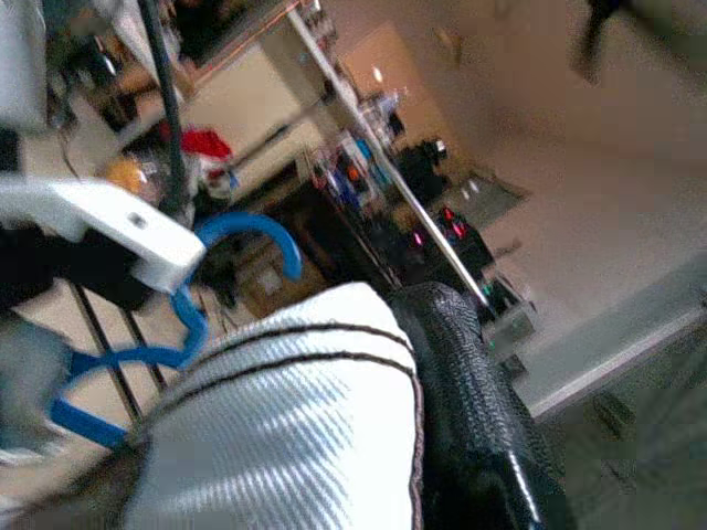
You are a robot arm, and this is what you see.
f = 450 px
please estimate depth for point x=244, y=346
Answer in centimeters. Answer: 6.8 cm
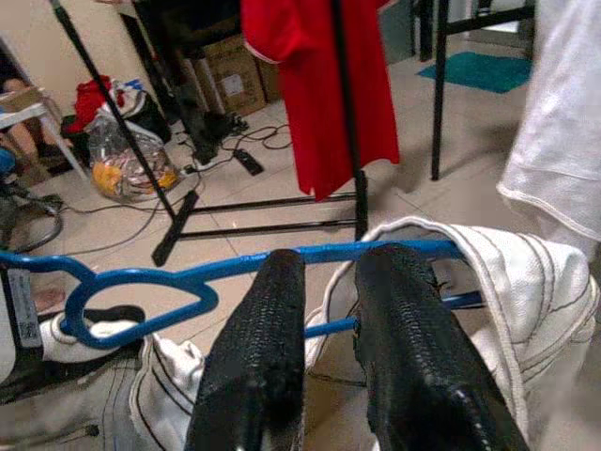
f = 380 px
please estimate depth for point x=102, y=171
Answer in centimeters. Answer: 151.7 cm
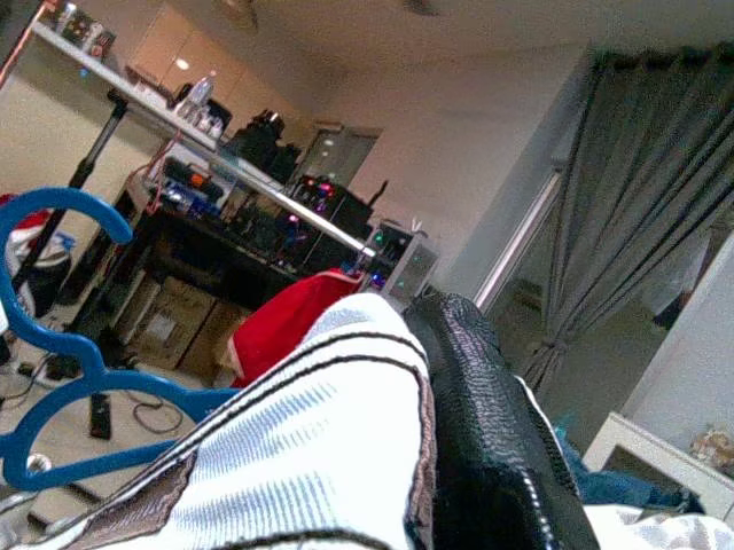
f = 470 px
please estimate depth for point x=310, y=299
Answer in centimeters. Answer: 95.1 cm
